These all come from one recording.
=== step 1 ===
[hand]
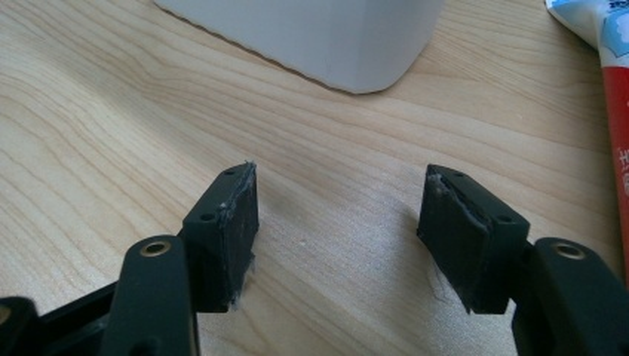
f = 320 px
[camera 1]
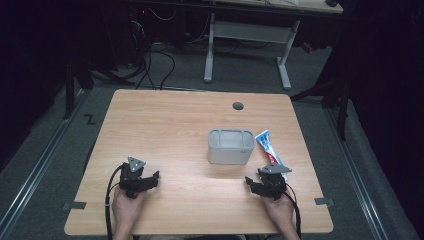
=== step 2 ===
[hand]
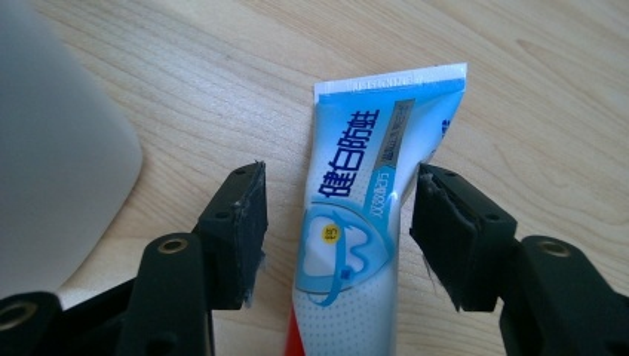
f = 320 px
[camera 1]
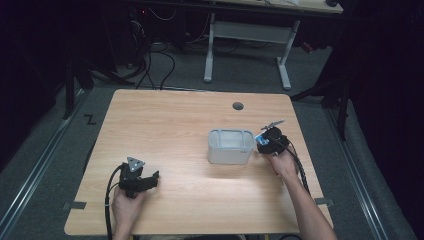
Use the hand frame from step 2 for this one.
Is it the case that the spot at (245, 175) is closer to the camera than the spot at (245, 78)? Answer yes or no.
yes
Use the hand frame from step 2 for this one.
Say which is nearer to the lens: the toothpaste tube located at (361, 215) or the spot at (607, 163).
the toothpaste tube located at (361, 215)
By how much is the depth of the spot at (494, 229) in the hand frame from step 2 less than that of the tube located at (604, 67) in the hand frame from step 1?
1.8 in
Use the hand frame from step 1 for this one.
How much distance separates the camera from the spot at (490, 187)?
4.5 in
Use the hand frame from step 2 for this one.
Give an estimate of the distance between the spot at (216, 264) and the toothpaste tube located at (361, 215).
1.6 in
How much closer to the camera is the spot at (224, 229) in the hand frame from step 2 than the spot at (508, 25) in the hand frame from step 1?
3.5 in
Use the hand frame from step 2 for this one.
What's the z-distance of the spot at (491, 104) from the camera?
6.0 in
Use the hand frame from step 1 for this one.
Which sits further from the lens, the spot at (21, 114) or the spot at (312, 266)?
the spot at (21, 114)
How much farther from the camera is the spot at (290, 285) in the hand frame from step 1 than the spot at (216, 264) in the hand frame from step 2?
1.0 in
